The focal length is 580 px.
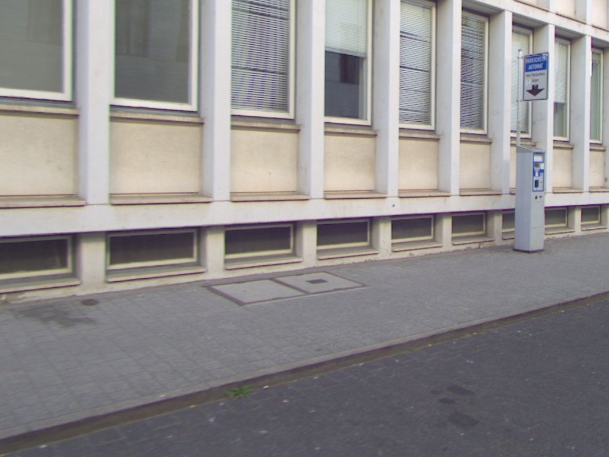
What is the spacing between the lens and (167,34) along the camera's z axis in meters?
6.57

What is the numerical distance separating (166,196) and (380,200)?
295 cm

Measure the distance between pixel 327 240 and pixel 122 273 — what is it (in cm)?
268

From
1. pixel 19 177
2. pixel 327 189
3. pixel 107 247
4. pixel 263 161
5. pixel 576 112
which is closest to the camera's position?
pixel 19 177

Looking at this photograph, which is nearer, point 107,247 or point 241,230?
point 107,247

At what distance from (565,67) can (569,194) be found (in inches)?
96.7

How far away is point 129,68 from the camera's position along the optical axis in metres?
6.37

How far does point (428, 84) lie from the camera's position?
346 inches

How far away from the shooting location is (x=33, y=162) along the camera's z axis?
19.2 ft

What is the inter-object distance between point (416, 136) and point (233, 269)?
11.4 feet

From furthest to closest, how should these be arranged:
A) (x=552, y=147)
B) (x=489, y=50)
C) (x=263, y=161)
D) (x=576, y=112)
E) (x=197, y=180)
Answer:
(x=576, y=112) > (x=552, y=147) > (x=489, y=50) > (x=263, y=161) > (x=197, y=180)

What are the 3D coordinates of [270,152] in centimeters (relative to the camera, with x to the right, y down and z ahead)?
(-41, -90, 727)

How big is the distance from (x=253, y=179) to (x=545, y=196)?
5829mm

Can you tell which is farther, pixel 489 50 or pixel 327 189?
pixel 489 50

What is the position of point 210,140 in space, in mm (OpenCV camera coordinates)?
(-1040, -957, 6658)

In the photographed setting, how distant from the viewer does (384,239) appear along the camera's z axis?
8264mm

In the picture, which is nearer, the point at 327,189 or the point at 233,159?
the point at 233,159

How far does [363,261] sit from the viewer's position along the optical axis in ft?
26.3

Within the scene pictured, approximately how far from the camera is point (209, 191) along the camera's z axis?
6.74 meters

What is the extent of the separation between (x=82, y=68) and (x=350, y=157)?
3.51 meters

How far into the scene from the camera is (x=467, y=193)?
8990mm

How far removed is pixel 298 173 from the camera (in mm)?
7532

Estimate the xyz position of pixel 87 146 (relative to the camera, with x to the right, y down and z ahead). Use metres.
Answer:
(-2.08, -0.78, 5.89)
